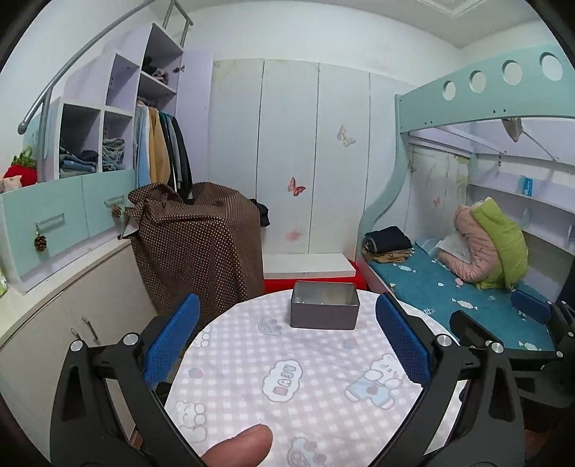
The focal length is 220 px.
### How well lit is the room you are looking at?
Brightly and evenly lit

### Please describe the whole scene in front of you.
You are looking into a bright room with a patterned white surface in front of you and an open grey box on it. Shelves with folded and hanging clothes are on the left, and a teal bed with pillows is on the right. Tall pale panels with butterfly decorations stand at the back.

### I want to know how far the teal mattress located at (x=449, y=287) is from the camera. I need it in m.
approx. 1.02 m

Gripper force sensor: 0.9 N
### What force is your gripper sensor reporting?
My gripper sensor is reporting 0.9 N.

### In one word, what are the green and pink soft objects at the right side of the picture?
Pillows

